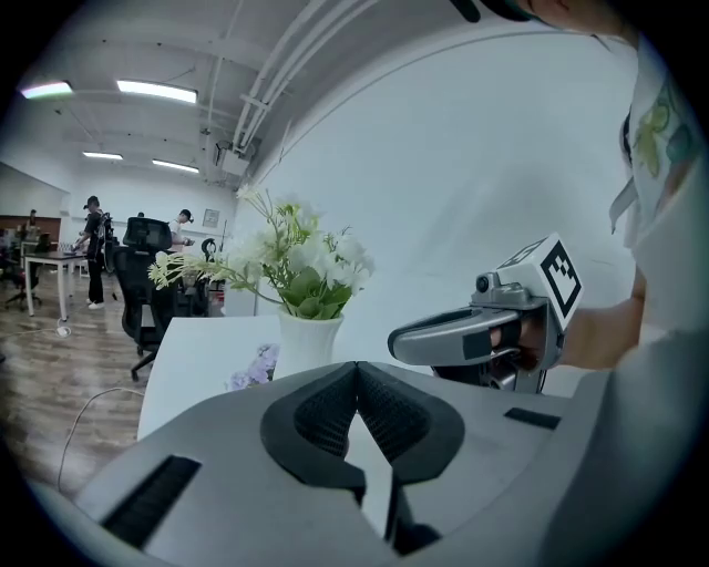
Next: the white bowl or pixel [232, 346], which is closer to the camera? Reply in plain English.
I'd need a view that shows the white bowl, and this one doesn't.

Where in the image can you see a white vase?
[307, 344]

